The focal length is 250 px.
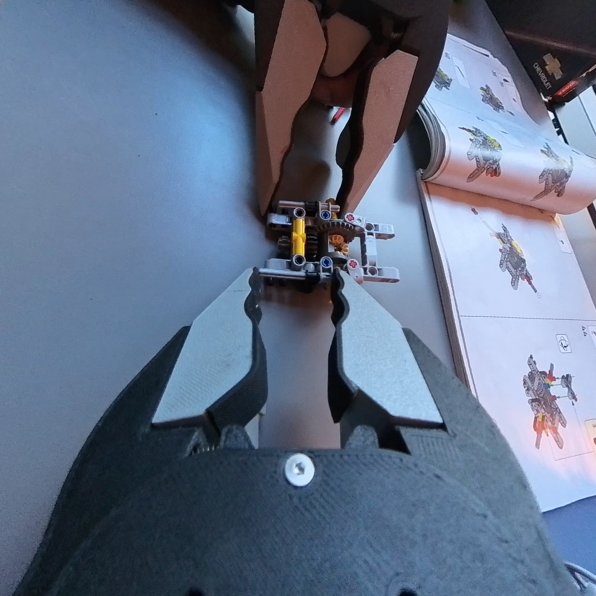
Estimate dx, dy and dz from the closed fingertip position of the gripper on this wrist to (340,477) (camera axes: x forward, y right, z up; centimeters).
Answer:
(-10.4, 0.9, -4.9)

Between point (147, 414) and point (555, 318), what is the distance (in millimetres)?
319

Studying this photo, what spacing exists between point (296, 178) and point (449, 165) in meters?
0.13

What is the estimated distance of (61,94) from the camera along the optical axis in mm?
150

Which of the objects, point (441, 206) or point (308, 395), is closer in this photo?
point (308, 395)

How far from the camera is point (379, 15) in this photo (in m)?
0.12

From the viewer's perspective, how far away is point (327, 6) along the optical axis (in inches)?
4.73

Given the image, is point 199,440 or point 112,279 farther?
point 112,279

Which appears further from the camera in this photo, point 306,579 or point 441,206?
point 441,206

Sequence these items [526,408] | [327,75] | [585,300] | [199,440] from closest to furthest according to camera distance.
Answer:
[199,440], [327,75], [526,408], [585,300]

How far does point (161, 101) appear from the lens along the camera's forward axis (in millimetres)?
171

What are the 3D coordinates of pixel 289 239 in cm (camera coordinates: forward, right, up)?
(15.7, -0.5, 3.7)

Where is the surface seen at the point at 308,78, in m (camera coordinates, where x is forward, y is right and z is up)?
(0.131, 0.006, 0.114)

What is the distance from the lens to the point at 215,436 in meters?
0.07

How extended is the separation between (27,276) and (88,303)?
29mm

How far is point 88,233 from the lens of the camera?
0.13 meters

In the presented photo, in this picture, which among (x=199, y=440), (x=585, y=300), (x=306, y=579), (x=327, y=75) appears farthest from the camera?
(x=585, y=300)

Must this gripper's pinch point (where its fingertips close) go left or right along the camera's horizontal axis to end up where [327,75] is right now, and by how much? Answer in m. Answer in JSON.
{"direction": "right", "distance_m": 0.020}

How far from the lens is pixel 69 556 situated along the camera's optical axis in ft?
0.14

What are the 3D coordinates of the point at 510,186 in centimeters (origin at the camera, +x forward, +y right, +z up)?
(23.0, 19.6, 10.3)

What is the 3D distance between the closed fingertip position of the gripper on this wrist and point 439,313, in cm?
12.2

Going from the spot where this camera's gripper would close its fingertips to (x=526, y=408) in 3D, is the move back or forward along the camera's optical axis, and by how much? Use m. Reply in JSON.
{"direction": "forward", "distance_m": 0.036}

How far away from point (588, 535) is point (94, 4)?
1.680 ft

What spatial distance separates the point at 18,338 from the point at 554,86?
2.081 ft

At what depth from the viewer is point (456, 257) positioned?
21.1cm

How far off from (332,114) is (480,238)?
174 millimetres

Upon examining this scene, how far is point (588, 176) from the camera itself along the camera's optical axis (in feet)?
0.81
